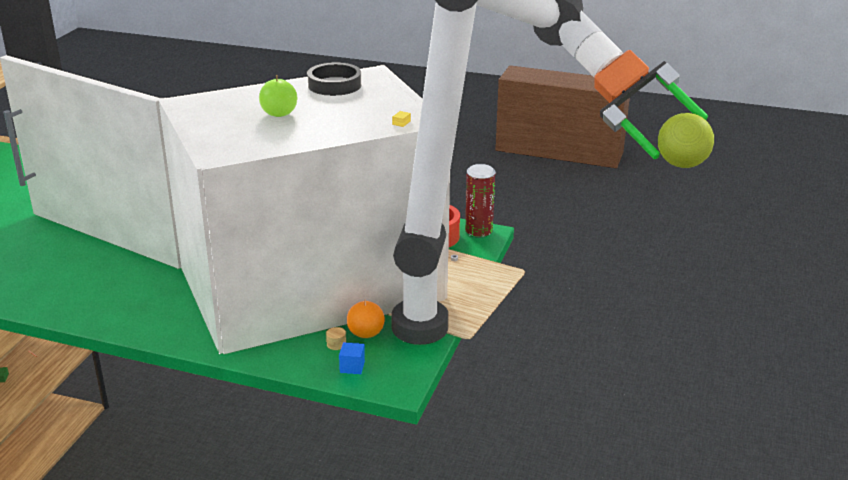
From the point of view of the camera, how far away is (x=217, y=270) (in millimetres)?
1524

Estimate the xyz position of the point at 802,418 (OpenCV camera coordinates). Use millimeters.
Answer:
(1089, 514, 2900)

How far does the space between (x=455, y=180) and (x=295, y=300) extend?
8.602ft

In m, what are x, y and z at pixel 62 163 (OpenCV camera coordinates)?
(-0.668, -0.141, 1.863)

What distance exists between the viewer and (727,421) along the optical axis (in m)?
2.887

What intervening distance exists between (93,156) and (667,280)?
89.39 inches

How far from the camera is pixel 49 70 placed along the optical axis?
5.803ft

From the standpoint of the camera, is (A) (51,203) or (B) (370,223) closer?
(B) (370,223)

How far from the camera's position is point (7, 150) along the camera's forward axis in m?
2.248

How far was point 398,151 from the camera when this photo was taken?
155.6 cm

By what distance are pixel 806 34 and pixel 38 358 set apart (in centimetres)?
364.6

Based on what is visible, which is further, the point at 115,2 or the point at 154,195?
the point at 115,2

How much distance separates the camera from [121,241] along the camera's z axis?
187.1cm

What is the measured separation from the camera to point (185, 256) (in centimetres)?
174.0

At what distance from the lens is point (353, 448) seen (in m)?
2.782

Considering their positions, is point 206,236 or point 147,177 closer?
point 206,236

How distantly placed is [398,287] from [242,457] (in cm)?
126.8

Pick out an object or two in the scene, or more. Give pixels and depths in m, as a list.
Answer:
- cylinder (335, 338): 1.604 m
